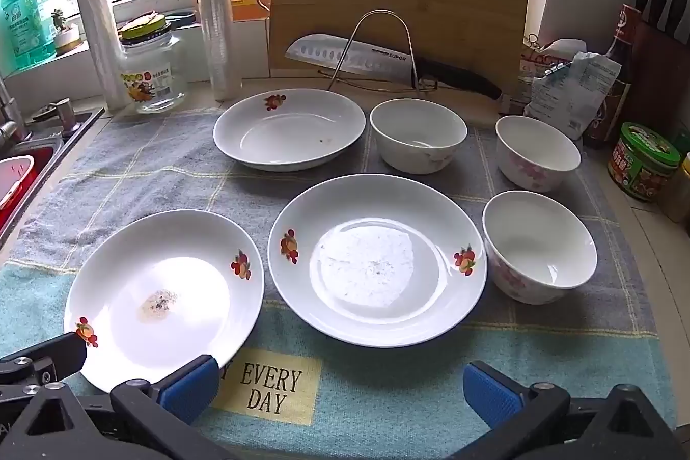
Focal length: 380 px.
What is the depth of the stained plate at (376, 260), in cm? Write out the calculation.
True span ≈ 17.8 cm
Edges: (268, 260), (486, 260)
Apparent span = 486 − 268 = 218 px
Depth = focal length × true span / apparent span = 380 × 17.8 / 218 = 31.0 cm
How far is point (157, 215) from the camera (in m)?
0.326
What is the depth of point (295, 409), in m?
0.257
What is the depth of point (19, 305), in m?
0.295
